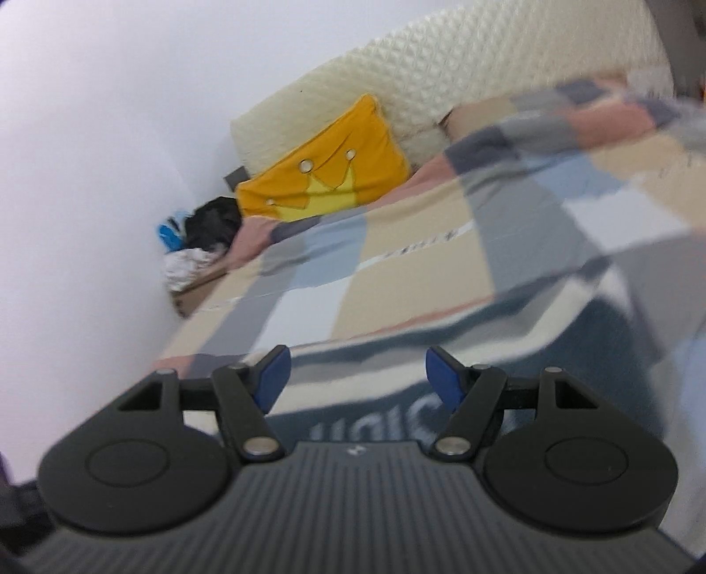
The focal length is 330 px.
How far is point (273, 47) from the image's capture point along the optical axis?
106.4 cm

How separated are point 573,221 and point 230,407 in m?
0.506

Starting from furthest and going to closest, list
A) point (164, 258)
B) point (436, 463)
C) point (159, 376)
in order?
point (164, 258)
point (159, 376)
point (436, 463)

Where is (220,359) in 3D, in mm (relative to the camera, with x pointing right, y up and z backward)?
(-257, -157, -548)

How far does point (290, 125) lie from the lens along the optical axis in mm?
1129

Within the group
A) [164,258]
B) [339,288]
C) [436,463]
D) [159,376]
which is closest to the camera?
[436,463]

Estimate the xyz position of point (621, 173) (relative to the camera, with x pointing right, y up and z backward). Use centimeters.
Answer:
(50.9, 19.6, -46.7)

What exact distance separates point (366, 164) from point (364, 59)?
40.1 cm

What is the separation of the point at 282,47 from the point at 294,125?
36.8 cm

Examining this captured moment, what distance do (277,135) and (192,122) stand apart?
1.827ft

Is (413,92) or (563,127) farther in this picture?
(413,92)

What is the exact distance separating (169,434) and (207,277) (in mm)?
1273

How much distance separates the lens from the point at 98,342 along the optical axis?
936 mm

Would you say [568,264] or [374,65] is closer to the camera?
[568,264]

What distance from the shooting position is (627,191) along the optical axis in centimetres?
41.2

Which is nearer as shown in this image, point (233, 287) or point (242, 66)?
point (233, 287)

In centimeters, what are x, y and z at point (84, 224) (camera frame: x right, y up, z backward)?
(-111.9, 19.8, -95.8)

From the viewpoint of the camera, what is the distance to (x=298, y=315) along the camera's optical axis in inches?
22.29

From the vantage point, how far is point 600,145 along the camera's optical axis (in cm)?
56.9

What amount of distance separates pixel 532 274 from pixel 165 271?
1.354m

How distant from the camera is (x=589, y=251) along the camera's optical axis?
0.343 meters

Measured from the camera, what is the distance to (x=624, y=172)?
1.522 ft

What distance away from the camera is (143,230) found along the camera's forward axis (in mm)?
1247
